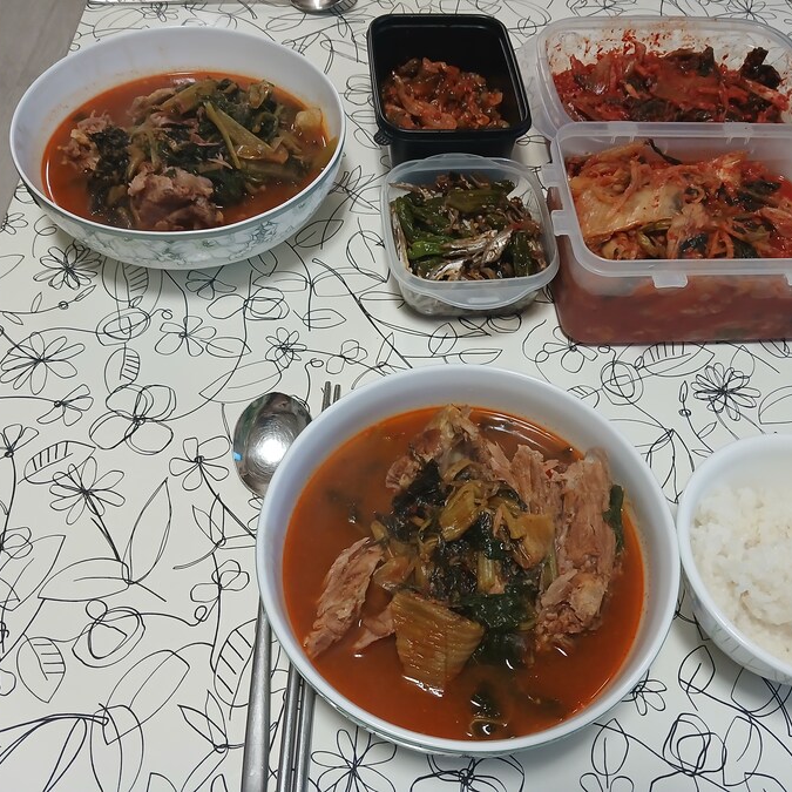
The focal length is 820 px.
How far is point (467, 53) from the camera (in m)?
0.57
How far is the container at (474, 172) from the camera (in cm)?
52.9
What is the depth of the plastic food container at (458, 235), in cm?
52.9
